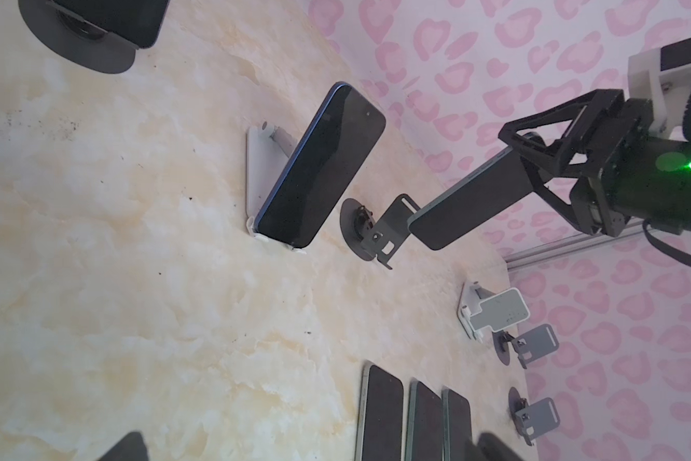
The horizontal direction the phone at <335, 146> must move in the image to reach the dark stand at <96, 49> is left.
the on-screen vertical direction for getting the phone at <335, 146> to the dark stand at <96, 49> is up
